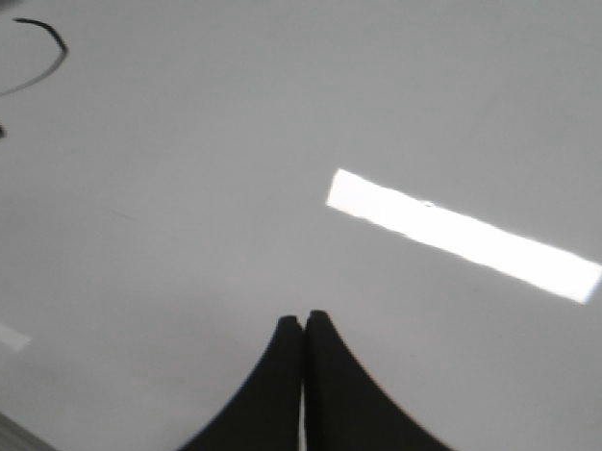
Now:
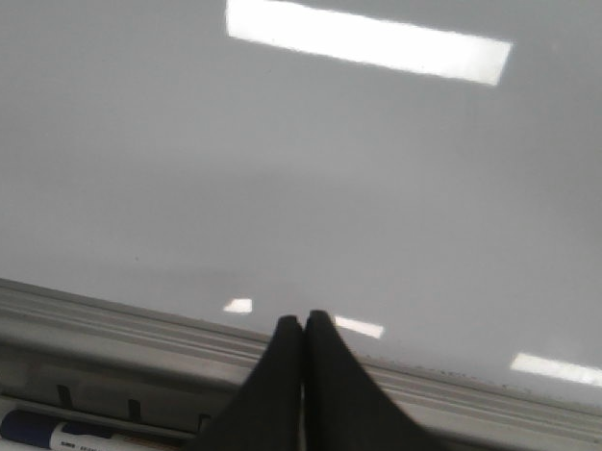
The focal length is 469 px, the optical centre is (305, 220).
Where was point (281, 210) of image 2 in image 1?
out of view
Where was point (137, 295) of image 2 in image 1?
out of view
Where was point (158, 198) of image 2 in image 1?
hidden
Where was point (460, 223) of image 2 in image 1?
out of view
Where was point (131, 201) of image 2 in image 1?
hidden
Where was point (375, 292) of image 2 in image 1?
out of view
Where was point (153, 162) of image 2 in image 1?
hidden
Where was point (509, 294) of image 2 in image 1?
out of view
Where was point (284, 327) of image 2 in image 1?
on the gripper
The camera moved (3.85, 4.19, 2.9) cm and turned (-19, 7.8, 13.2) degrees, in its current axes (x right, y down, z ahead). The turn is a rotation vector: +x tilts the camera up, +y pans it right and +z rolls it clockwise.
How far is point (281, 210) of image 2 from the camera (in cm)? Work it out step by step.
In image 1: out of view, so can't triangulate
Depth ≈ 21.3 cm
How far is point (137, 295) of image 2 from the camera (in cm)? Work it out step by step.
In image 1: out of view, so can't triangulate
Depth ≈ 21.7 cm
